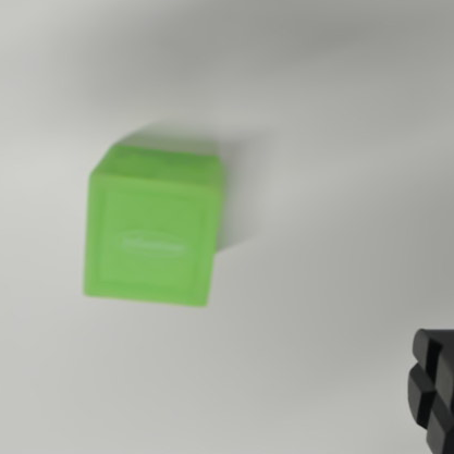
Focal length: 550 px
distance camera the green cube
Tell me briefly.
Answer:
The green cube sits about 8.6 inches away.
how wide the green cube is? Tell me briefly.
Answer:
Close to 2.1 inches.
